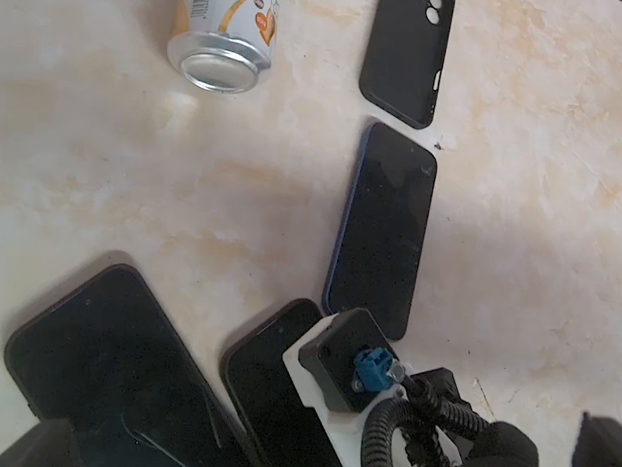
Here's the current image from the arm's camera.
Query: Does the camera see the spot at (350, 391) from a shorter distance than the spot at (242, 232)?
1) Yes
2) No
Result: 1) Yes
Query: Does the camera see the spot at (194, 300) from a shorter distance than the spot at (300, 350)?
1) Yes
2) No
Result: 2) No
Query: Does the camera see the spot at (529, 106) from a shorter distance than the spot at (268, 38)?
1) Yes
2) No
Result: 2) No
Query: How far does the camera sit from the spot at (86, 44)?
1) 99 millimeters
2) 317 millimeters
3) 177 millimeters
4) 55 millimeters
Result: 2) 317 millimeters
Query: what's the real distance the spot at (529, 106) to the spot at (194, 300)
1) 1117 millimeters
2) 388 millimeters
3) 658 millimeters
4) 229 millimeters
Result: 2) 388 millimeters
